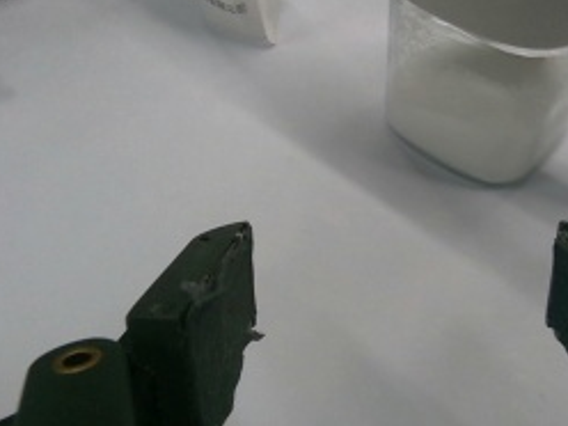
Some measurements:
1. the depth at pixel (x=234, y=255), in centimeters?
Approx. 9.1 centimeters.
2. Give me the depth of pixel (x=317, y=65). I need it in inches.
Approx. 9.9 inches.
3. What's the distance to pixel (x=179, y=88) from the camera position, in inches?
Approx. 9.9 inches.
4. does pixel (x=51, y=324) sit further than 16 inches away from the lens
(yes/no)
No.
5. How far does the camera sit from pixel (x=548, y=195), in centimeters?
Approx. 18.8 centimeters.
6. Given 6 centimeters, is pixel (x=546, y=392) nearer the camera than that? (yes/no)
No.
